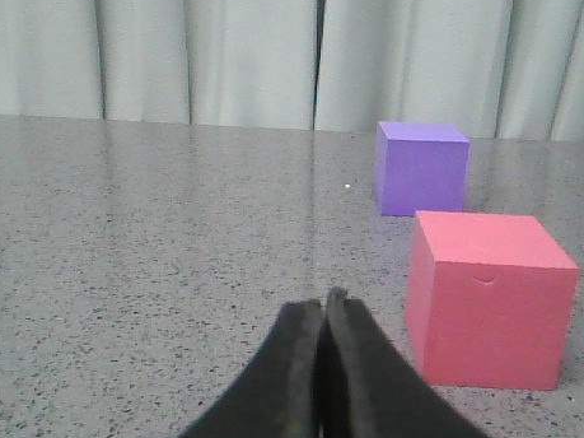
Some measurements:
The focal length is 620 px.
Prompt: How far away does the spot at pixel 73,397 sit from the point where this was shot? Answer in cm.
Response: 26.5 cm.

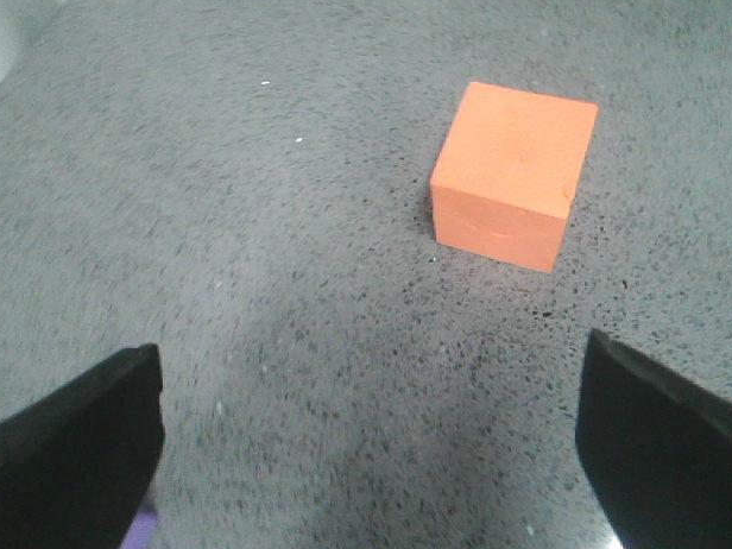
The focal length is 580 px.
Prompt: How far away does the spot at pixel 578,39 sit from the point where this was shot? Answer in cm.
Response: 34.3 cm.

